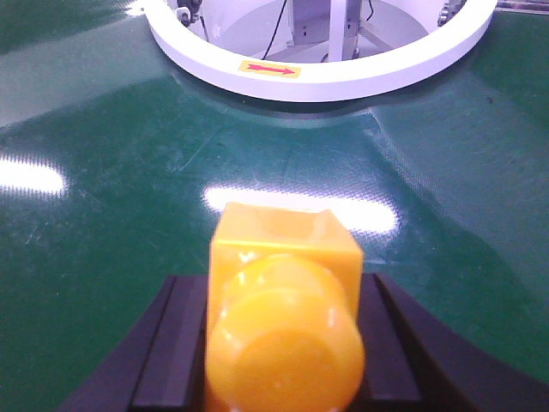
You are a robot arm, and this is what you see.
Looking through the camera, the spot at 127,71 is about 63.8 centimeters away.
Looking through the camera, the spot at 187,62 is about 59.5 centimeters away.
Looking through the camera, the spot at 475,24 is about 57.8 centimeters away.
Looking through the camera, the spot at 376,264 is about 42.3 centimeters away.
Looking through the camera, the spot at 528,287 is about 39.8 centimeters away.
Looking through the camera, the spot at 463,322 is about 38.5 centimeters away.
